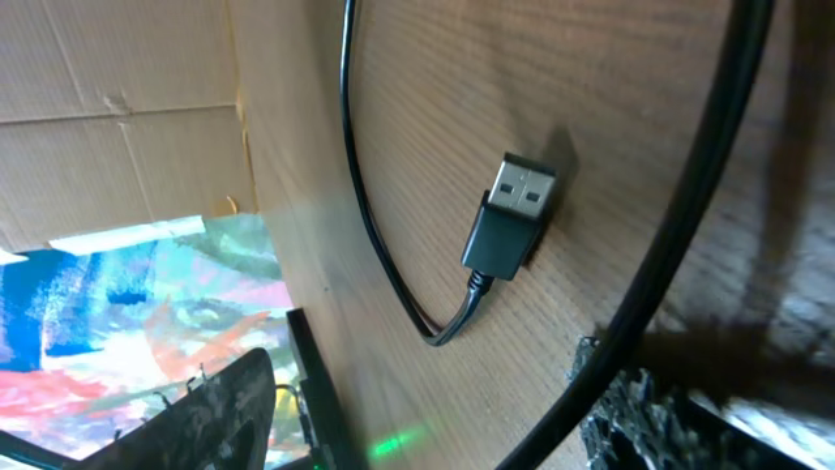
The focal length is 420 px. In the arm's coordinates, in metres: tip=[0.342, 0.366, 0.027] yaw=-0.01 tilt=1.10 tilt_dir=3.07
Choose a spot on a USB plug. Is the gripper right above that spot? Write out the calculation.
USB plug: pixel (509, 223)
Where the gripper would land: (539, 344)
Offset right in the picture ≈ -0.004 m
Offset up in the picture ≈ 0.033 m
Picture right, in the arm's axes = (cos(yaw), sin(yaw)) = (cos(-0.01), sin(-0.01)) = (1.000, -0.010)
Picture up, in the arm's axes = (-sin(yaw), cos(yaw)) = (0.010, 1.000)
Move = offset right × picture right + offset up × picture up = -0.004 × (1.000, -0.010) + 0.033 × (0.010, 1.000) = (-0.004, 0.033) m
Target = tip + move = (0.342, 0.366) + (-0.004, 0.033) = (0.338, 0.399) m
Distance to move = √((-0.004)² + 0.033²) = 0.033 m
Lined up (within 0.02 m)? 0.033 ≥ 0.02, so no
